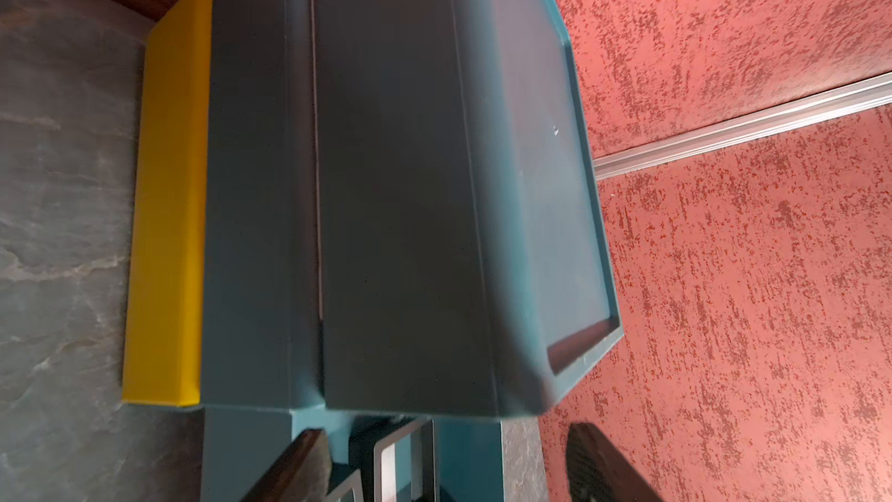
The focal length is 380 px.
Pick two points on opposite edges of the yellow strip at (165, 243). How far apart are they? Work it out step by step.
Physical span ~ 19.8 cm
Endpoints: (160, 404), (173, 7)
Apparent span = sqrt((173 - 160)**2 + (404 - 7)**2) = 397 px
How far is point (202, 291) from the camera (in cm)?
16.9
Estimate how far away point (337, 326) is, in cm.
12.1
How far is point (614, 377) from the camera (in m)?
0.71
